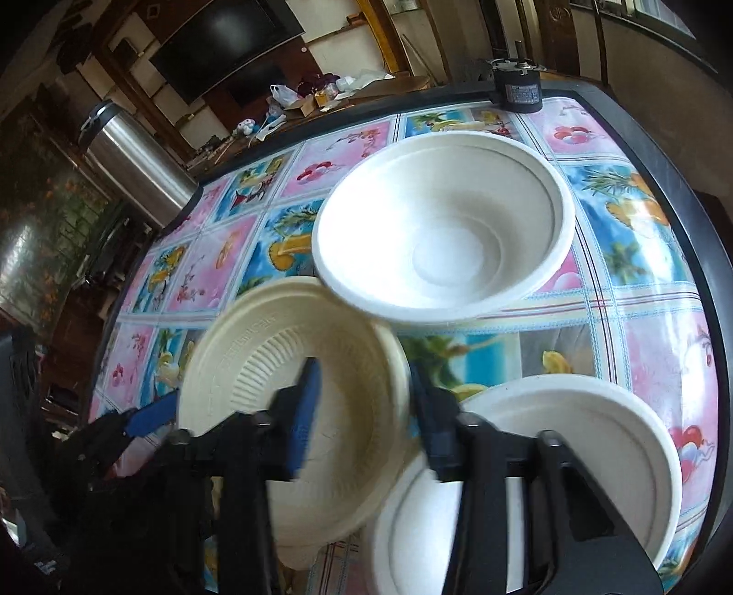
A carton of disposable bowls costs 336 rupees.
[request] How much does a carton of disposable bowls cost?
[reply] A carton of disposable bowls costs 336 rupees.
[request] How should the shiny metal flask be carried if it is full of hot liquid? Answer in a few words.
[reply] Upright, with the lid closed
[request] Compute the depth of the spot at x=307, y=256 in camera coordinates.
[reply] Maybe 0.24m.
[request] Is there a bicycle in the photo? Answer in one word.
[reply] No
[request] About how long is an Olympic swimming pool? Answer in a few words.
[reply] 50 metres
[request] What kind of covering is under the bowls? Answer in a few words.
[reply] A colourful fruit-patterned tablecloth
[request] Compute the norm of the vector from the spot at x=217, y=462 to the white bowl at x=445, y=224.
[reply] Looks like 0.20m.
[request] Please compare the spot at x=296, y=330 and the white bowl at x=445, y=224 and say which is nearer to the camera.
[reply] Looks like the spot at x=296, y=330.
